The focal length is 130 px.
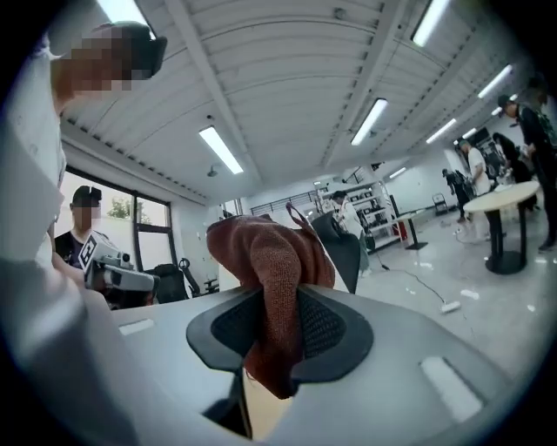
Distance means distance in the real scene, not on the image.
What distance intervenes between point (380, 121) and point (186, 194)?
5.044 m

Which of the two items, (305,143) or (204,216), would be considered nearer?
(305,143)

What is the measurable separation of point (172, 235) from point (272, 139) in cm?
304.1

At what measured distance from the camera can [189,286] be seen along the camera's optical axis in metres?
1.673

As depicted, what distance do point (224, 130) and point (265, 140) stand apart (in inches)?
32.35

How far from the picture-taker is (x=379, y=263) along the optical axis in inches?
89.76

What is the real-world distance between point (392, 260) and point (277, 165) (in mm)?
3442

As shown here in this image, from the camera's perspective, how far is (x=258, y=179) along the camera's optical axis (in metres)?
3.427

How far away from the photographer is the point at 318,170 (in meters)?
3.840

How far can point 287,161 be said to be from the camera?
127.53 inches

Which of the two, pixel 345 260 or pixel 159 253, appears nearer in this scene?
pixel 345 260

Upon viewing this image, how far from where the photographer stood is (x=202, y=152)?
6.731 feet

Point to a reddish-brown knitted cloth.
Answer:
(266, 260)

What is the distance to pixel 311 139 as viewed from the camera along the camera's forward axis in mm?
2571

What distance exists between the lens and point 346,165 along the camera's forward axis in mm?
3655

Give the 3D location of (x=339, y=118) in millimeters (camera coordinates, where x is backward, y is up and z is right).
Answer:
(-2023, 1956, 1156)

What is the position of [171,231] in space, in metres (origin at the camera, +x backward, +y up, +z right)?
(-2.566, -0.266, -2.514)
